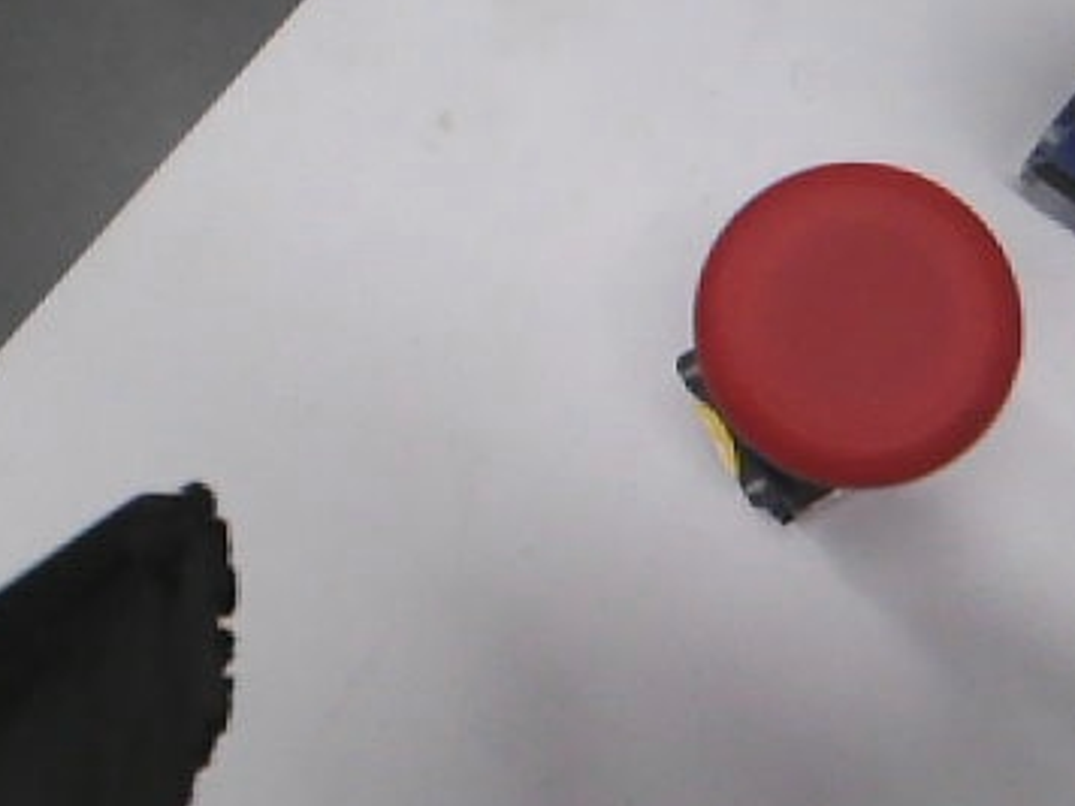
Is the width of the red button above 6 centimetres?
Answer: No.
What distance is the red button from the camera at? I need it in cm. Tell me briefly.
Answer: Along the camera's viewing axis, the red button is 17.3 centimetres out.
